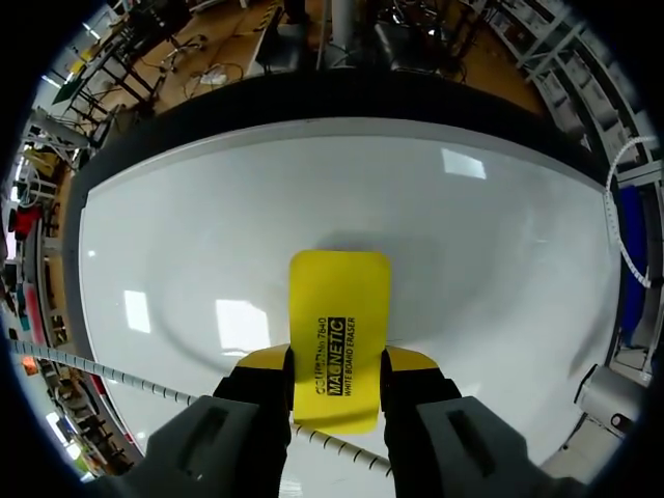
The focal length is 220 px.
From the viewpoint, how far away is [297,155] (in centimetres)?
13.2

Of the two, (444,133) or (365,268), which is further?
(444,133)

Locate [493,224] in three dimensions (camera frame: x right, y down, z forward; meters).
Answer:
(0.114, -0.021, 0.129)

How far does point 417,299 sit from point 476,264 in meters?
0.051

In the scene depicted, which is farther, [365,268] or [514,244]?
[514,244]

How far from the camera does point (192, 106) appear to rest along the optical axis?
13.8cm

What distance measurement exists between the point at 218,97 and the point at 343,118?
0.122 metres

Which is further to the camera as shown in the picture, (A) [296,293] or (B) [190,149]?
(B) [190,149]

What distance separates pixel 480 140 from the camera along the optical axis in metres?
0.131

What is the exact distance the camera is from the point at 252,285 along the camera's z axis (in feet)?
0.428

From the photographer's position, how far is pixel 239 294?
0.428ft

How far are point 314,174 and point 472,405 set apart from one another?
0.464ft

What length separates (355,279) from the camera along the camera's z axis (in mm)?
95

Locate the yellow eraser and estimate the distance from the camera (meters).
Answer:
[339, 305], 0.094 meters

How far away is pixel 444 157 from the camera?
131mm

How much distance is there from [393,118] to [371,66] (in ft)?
0.228

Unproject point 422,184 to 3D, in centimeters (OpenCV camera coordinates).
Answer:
(5.6, -4.6, 13.1)

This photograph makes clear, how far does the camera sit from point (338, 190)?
13.1 cm
